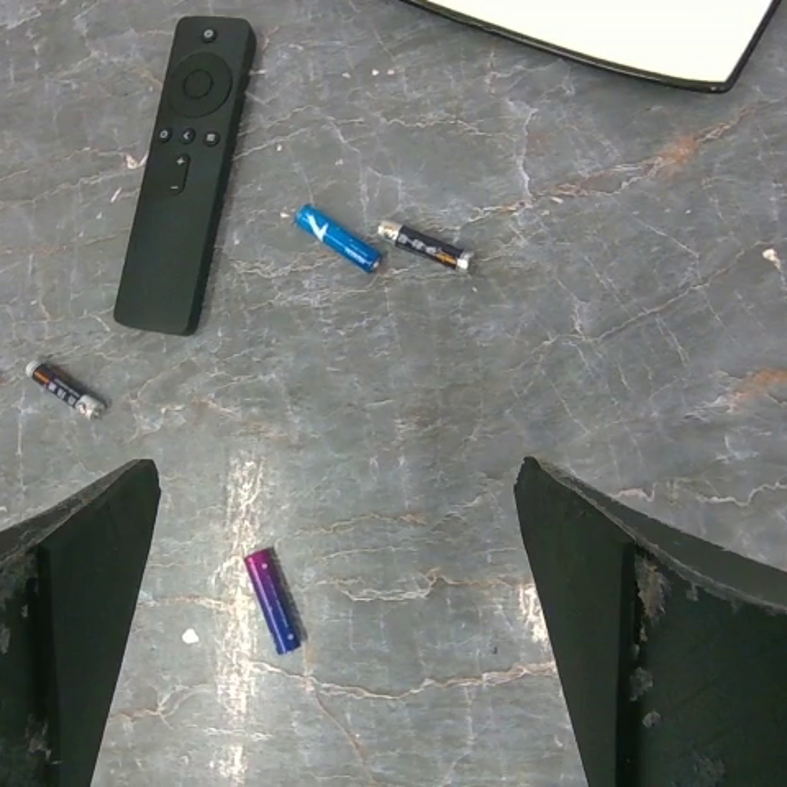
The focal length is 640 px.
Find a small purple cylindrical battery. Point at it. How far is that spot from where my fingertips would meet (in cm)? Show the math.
Where the fingertips would meet: pixel (333, 473), depth ≈ 14.9 cm
Small purple cylindrical battery: pixel (268, 582), depth ≈ 26.9 cm
Forward = object depth − fingertip depth = 26.9 − 14.9 = 12.0 cm
Right of the fingertips ≈ -2.9 cm
Down from the fingertips ≈ 6.1 cm
Straight-line distance = √(forward² + right² + down²) = √(12.0² + (-2.9)² + 6.1²) = 13.8 cm
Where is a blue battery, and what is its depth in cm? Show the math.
Pixel: (310, 220)
Edges: (298, 211), (378, 265)
Apparent span = √((378 − 298)² + (265 − 211)²) = 97 px
Actual span ≈ 4.3 cm
Distance from the camera = focal length × actual span / apparent span = 640 × 4.3 / 97 = 28.4 cm
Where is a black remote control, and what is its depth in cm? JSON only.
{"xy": [212, 50], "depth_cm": 29.6}
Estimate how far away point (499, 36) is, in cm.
28.2
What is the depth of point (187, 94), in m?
0.295
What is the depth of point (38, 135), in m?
0.324
